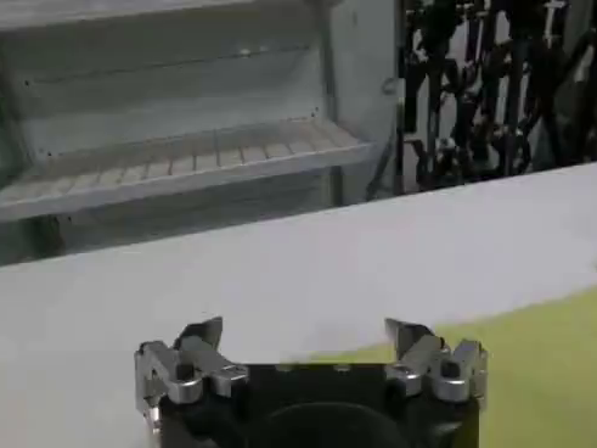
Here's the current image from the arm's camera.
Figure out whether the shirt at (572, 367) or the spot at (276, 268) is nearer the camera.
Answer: shirt at (572, 367)
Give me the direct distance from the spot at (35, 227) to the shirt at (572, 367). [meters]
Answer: 1.303
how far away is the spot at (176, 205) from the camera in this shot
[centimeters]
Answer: 124.0
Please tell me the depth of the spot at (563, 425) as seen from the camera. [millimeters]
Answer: 217
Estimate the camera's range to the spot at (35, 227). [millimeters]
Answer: 1145
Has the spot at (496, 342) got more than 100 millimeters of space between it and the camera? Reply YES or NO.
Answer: YES
